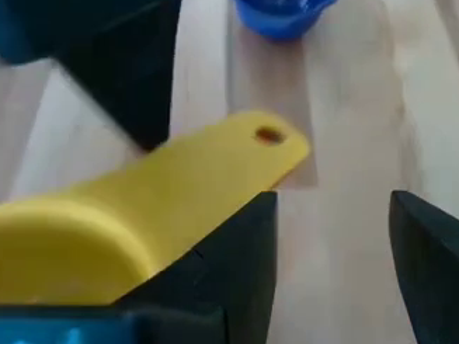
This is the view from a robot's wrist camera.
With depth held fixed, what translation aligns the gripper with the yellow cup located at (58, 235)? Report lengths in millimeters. 75 mm left and 12 mm down
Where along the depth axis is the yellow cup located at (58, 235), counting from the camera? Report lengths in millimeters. 122 mm
